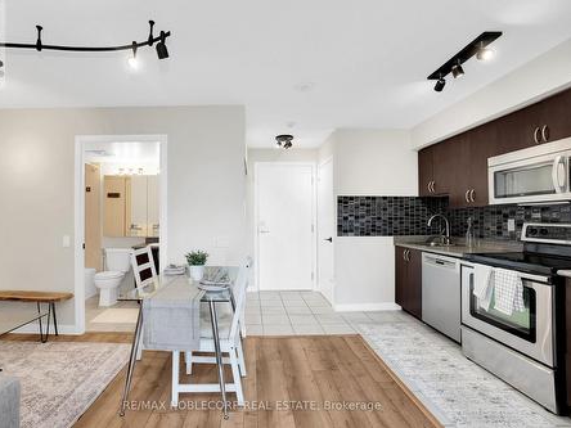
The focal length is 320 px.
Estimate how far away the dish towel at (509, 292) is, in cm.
229.3
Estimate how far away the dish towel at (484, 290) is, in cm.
252.3
